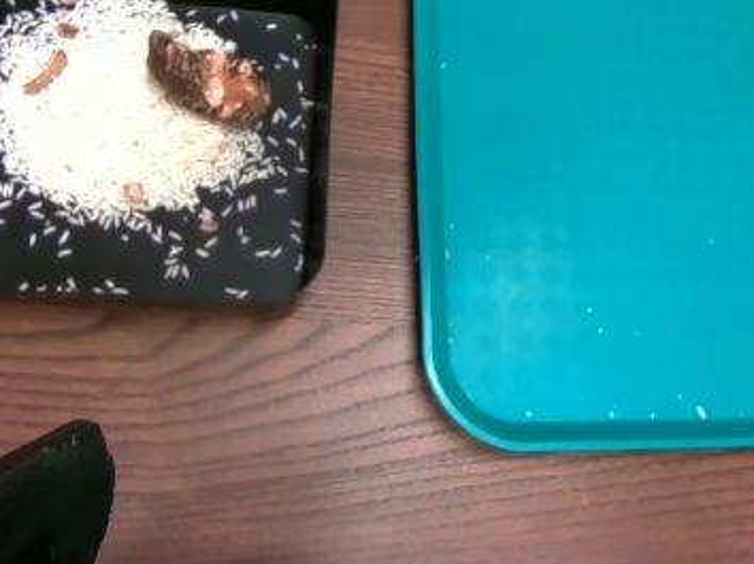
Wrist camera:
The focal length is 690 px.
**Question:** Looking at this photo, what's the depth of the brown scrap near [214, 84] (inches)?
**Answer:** 13.8 inches

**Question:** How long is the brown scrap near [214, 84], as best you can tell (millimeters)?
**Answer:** 60 millimeters

